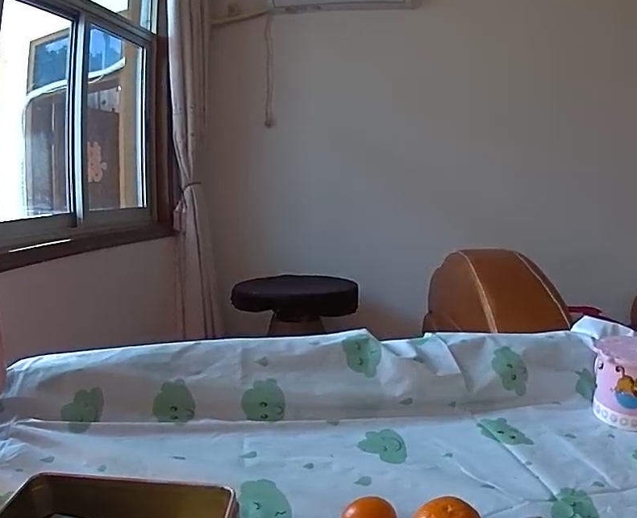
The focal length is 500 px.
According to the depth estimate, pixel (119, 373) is 0.48 meters from the camera.
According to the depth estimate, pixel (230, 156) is 2.68 meters from the camera.
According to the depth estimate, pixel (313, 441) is 0.43 meters from the camera.
